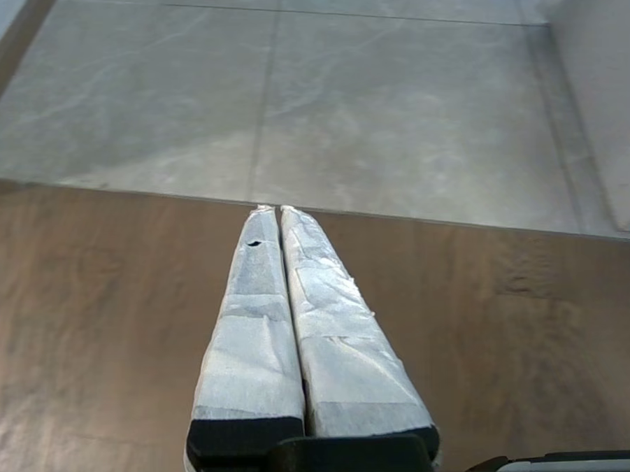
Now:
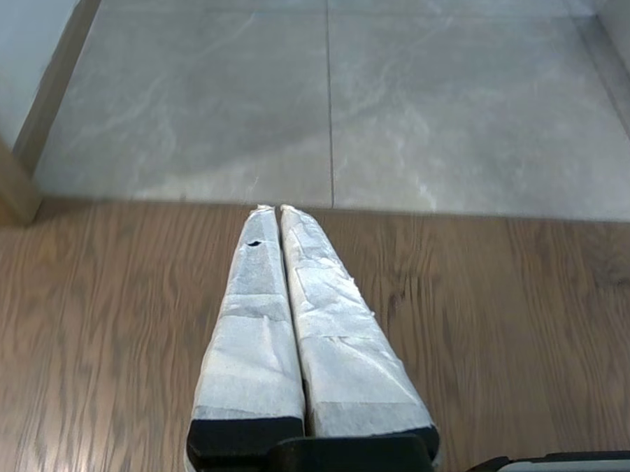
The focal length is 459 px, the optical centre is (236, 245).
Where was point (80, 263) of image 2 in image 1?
out of view
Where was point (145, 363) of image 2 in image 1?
[41, 343]
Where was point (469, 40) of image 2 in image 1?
[415, 43]
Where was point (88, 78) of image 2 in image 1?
[35, 67]
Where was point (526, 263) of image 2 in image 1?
[430, 267]
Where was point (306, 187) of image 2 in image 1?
[225, 181]
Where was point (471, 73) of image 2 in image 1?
[411, 77]
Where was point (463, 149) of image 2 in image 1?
[388, 151]
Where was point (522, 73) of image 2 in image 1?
[463, 78]
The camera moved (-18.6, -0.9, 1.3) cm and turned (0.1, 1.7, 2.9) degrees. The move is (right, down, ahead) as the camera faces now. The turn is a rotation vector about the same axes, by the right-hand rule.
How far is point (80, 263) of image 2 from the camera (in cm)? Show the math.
Same point in image 1: out of view, so can't triangulate
Depth by eye: about 80.7 cm
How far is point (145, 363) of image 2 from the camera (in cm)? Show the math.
Same point in image 1: (41, 343)
Lens distortion: small
Without the rotation = (41, 343) rotated by (-0.1, -1.7, -2.9) degrees = (30, 355)
Disparity in x = 30 - 145 = -115 px
Pixels from centre = 30 - 236 = -206 px
Depth = (focal length * move right - pixels from centre * move ahead) / disparity = (459 * (-18.6) - (-206) * 1.3) / (-115) = (-8537.4 - (-267.8)) / (-115) = -8269.6 / (-115) = 71.9 cm
